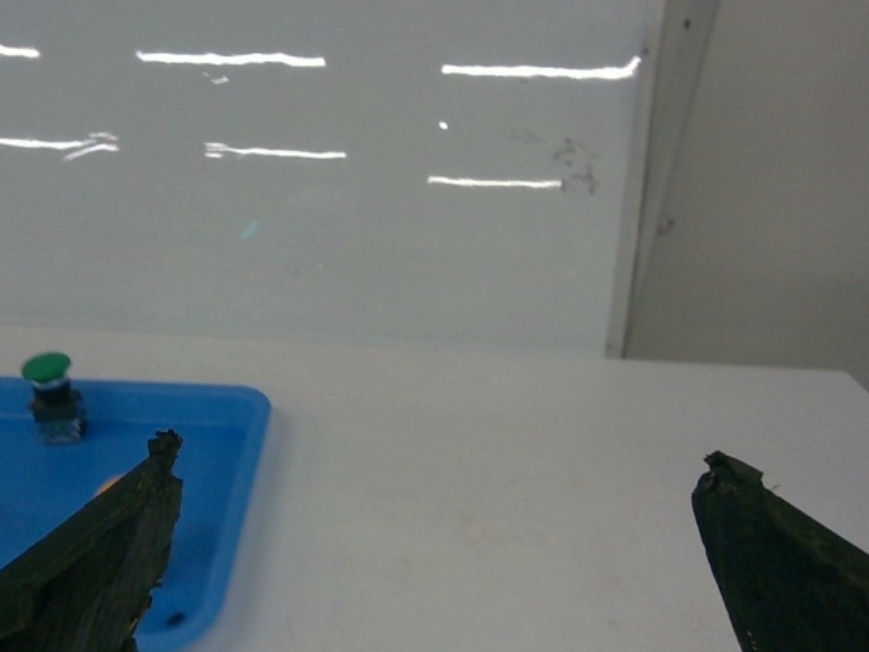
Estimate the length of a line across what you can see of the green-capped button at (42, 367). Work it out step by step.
Physical span ≈ 3.6 cm
Edge pixels: (22, 367), (66, 367)
Span in the image = 66 - 22 = 44 px
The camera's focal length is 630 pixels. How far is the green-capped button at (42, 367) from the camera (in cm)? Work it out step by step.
Distance = focal length · physical span / span in the image = 630 · 3.6 / 44 = 51.5 cm
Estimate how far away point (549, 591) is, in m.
0.439
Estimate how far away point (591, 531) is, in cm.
48.6
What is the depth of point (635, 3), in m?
0.625
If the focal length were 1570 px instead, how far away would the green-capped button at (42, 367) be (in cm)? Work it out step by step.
Distance = focal length · physical span / span in the image = 1570 · 3.6 / 44 = 128.5 cm
